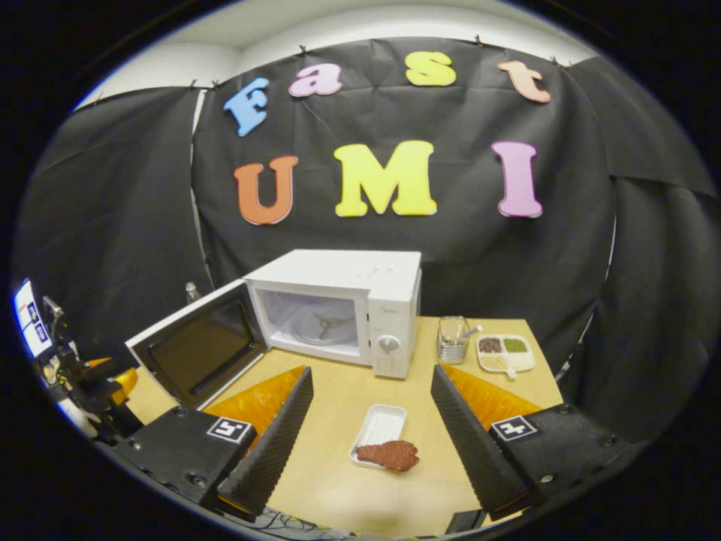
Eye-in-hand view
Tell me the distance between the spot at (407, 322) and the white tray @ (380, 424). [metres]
approx 0.232 m
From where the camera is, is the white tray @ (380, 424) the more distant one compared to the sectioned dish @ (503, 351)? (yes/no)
No.
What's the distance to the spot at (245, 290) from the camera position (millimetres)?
558 mm from the camera.
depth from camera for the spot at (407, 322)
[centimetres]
I'd estimate 42.7 cm.
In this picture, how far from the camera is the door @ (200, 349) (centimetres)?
Depth: 42.6 cm.
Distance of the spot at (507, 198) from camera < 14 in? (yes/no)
No.
